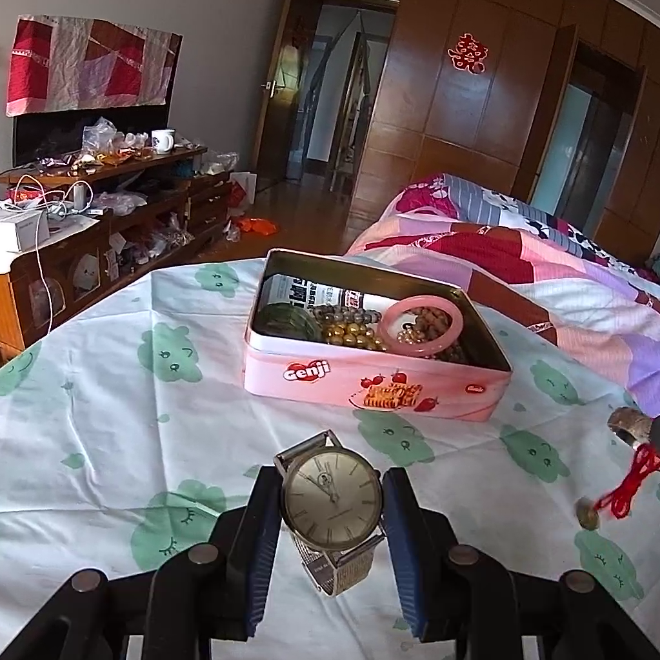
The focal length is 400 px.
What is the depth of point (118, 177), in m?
1.255
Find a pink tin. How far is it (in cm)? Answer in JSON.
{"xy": [295, 370], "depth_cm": 25.8}
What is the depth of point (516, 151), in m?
2.432
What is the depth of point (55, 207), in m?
0.919
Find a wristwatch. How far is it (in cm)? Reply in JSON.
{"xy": [331, 506], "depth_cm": 10.8}
